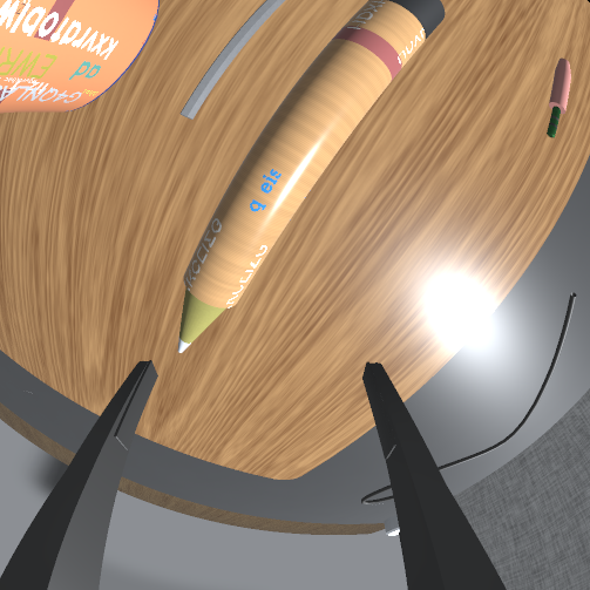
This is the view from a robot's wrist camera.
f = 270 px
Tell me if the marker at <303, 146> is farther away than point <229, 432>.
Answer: No
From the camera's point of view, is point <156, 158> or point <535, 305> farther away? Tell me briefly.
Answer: That would be point <535, 305>.
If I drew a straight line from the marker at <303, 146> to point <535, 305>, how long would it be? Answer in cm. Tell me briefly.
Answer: Just about 13.0 centimeters.
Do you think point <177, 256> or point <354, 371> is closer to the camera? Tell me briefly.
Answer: Point <177, 256>, by the look of it.
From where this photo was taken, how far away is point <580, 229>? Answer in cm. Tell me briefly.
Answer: The camera is 7.4 centimeters from point <580, 229>.
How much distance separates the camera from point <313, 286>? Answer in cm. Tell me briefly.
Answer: 8.5 centimeters, roughly.
